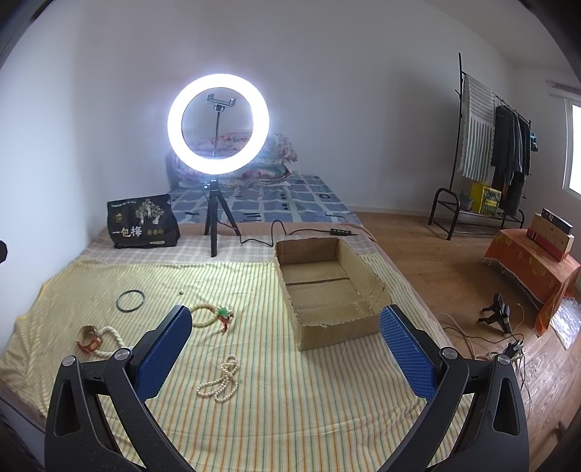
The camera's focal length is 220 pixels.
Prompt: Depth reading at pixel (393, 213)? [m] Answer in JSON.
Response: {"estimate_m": 1.95}

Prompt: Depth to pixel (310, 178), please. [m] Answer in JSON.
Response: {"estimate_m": 1.63}

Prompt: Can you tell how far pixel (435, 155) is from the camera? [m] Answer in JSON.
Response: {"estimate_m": 1.67}

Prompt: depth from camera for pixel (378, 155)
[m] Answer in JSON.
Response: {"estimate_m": 1.70}

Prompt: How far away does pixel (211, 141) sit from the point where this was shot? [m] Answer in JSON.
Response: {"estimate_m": 1.16}

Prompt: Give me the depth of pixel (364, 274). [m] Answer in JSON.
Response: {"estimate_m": 0.44}

